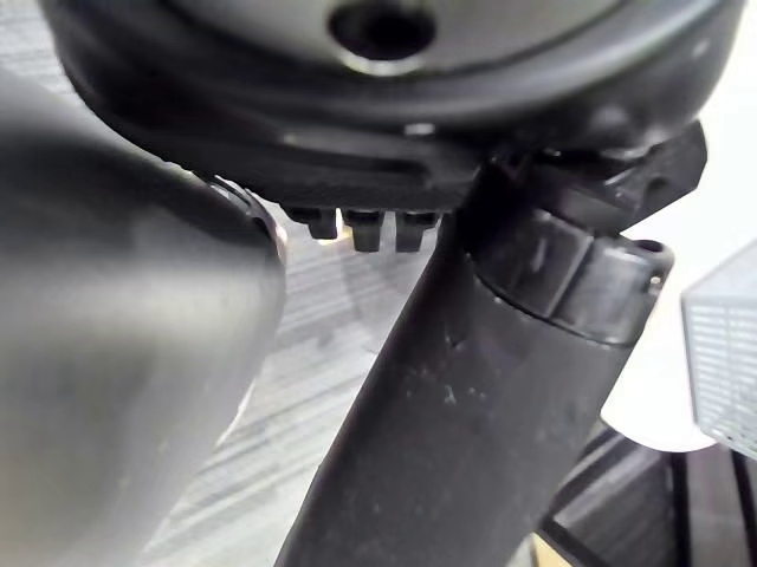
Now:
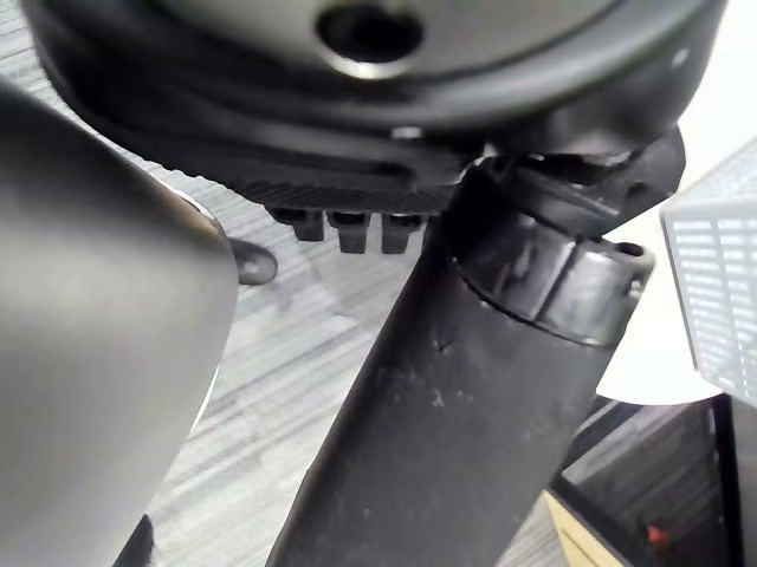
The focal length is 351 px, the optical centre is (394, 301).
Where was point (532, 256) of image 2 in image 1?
moved
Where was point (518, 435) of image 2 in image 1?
moved
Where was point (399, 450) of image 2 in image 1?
moved
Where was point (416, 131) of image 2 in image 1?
on the gripper
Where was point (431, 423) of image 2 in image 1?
moved
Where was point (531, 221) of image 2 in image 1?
moved
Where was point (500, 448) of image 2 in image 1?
moved
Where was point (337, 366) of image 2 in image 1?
hidden
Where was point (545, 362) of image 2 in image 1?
moved
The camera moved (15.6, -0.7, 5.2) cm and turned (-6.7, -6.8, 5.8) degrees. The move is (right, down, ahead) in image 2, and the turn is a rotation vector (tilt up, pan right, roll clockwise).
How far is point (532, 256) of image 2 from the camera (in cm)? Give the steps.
Same point in image 1: it moved, so can't triangulate
Estimated depth ≈ 6.4 cm
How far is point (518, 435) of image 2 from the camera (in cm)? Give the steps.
Same point in image 1: it moved, so can't triangulate
Estimated depth ≈ 7.1 cm
